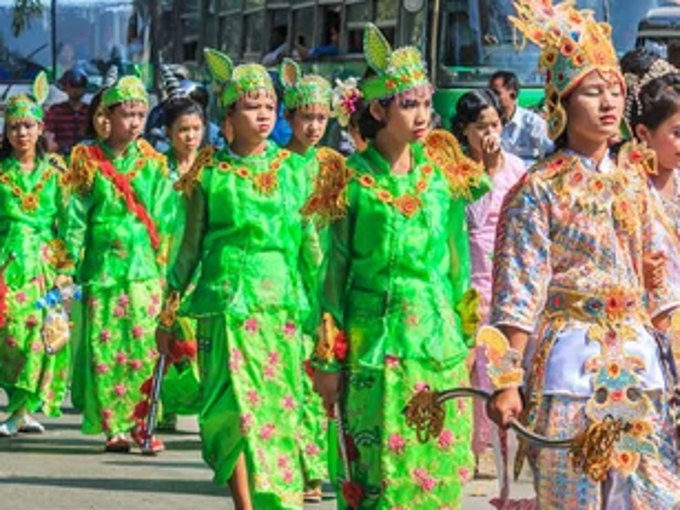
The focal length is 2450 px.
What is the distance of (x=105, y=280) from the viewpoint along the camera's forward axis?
40.3ft

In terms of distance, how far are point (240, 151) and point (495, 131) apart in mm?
1425

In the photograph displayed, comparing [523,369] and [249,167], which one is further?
[249,167]

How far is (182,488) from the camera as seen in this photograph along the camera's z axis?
36.5ft

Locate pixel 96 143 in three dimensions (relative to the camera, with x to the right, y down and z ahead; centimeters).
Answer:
(-123, -56, 1242)

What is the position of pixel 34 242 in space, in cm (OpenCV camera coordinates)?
(-167, -7, 1353)

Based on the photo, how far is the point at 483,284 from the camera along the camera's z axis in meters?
10.9

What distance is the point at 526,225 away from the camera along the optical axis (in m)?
6.48

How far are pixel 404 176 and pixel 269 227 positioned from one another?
1615 millimetres

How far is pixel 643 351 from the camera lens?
6452 millimetres

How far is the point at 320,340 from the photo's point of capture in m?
8.10

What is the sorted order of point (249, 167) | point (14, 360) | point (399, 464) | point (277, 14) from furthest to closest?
point (277, 14), point (14, 360), point (249, 167), point (399, 464)

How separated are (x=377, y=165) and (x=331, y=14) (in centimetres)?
1459

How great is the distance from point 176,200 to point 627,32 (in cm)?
785

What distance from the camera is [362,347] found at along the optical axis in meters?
8.06

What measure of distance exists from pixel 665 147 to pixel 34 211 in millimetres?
6931

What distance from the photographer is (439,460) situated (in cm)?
805

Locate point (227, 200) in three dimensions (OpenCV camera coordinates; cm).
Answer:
(-44, -21, 960)

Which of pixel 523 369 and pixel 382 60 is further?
pixel 382 60

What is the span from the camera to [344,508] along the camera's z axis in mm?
8130

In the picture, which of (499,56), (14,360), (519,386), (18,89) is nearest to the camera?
(519,386)

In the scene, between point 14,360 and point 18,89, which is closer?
point 14,360

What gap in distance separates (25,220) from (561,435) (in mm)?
7470
